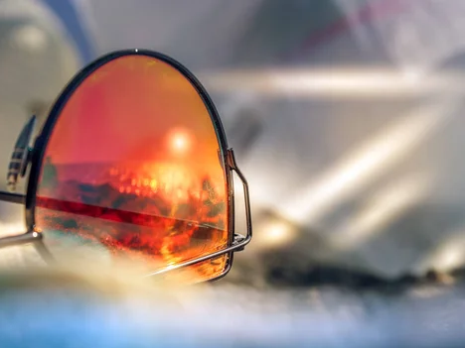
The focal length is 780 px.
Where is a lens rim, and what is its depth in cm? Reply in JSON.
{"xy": [69, 94], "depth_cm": 17.9}
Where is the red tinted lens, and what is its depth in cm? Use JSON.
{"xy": [136, 169], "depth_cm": 20.2}
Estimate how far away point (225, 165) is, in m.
0.205
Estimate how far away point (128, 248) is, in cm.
20.3
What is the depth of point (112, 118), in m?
0.197
